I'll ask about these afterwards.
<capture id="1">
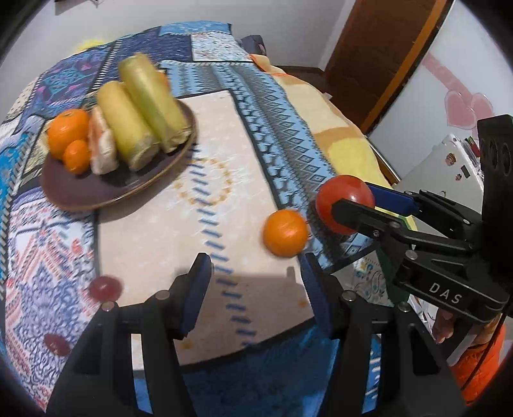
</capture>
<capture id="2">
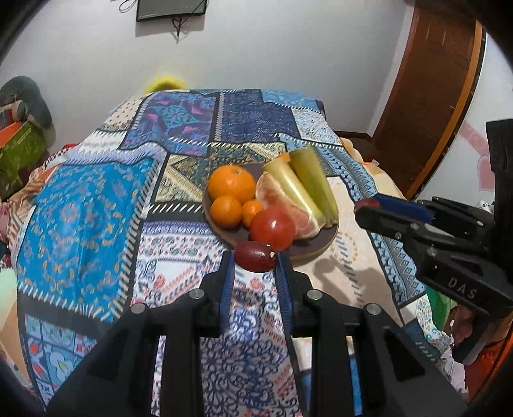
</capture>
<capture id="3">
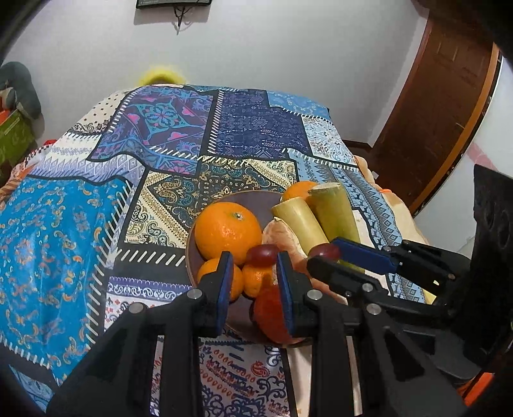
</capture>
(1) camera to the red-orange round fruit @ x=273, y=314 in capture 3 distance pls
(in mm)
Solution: 119 millimeters
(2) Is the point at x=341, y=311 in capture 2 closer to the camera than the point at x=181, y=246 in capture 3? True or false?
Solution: true
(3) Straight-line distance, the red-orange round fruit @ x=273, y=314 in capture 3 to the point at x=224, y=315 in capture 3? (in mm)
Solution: 51 millimeters
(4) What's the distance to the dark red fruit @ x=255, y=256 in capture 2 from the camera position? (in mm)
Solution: 116 millimeters
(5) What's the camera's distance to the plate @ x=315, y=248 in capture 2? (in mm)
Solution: 229 millimeters
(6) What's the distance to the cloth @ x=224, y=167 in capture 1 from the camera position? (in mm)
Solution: 187 millimeters
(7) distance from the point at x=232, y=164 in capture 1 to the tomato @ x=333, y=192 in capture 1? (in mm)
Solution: 101 millimeters
